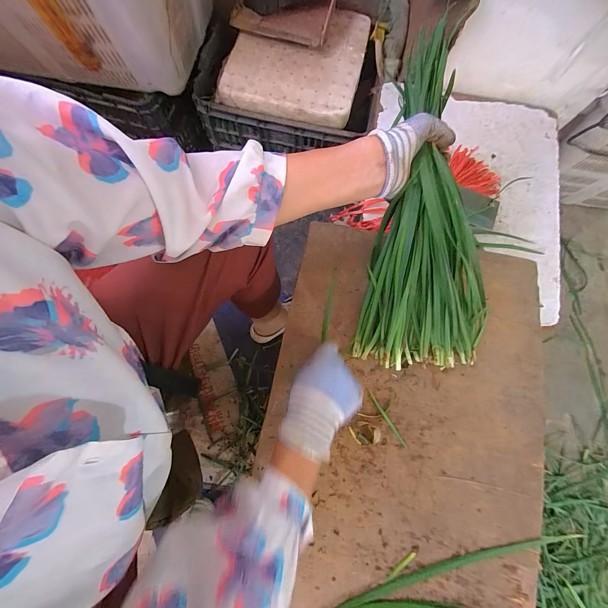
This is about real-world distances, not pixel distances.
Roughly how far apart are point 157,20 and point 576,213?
1.39 meters

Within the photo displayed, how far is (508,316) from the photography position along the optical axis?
0.42m

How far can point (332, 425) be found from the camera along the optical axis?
12.41 inches

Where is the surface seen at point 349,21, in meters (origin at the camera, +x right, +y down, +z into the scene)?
(0.118, -0.743, 0.688)

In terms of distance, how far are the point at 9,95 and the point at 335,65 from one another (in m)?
0.72

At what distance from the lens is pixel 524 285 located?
1.438ft

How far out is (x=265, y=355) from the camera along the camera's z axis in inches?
30.60

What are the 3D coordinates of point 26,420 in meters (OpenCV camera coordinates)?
(-0.176, 0.074, 0.167)

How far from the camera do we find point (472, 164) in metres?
0.60

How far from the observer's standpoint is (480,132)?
2.057ft

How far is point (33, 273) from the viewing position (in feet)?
0.53

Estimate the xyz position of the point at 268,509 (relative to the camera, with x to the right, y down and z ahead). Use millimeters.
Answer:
(-34, 194, 247)

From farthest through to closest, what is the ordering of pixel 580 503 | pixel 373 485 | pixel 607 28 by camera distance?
pixel 580 503
pixel 607 28
pixel 373 485

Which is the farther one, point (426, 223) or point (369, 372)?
point (369, 372)

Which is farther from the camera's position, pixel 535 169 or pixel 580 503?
pixel 580 503

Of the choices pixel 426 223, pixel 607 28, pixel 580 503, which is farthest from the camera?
pixel 580 503

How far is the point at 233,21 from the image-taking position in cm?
66.4

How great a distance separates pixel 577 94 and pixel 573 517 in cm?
113.8

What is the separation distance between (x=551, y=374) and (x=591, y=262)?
1.442ft

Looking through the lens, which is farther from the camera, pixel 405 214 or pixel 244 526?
pixel 405 214

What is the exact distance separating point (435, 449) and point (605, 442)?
0.89 m

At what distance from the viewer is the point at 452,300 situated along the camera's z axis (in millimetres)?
356

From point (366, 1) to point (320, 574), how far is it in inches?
50.96
